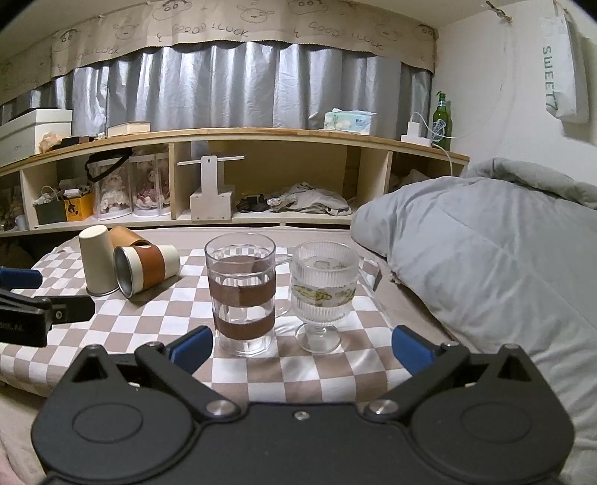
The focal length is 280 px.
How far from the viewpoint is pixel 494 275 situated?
1.272 ft

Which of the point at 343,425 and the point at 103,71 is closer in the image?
the point at 343,425

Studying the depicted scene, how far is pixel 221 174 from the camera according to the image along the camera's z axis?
2.739 feet

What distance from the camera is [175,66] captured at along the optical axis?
2.767 ft

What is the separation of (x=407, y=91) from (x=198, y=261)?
1.155 m

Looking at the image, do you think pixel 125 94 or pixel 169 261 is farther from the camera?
pixel 125 94

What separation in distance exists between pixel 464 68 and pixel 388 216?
799 millimetres

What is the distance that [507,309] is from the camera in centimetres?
34.5

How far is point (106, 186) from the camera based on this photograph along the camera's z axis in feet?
2.609

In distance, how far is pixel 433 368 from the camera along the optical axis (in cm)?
7.0

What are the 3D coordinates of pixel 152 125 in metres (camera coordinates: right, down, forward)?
(-0.621, -0.544, 0.917)

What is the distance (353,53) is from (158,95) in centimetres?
83.1

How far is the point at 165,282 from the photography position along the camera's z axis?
0.441 meters

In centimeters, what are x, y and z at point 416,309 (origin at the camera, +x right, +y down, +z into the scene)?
(24.3, 11.0, 56.6)

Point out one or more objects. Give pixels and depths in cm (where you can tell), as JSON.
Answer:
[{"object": "banded glass mug", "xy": [243, 295]}, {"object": "ribbed stemmed glass", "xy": [323, 295]}, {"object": "grey duvet", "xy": [485, 253], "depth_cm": 42.3}]

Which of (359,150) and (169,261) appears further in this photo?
(359,150)

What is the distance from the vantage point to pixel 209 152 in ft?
3.221

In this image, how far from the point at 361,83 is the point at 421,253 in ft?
2.878
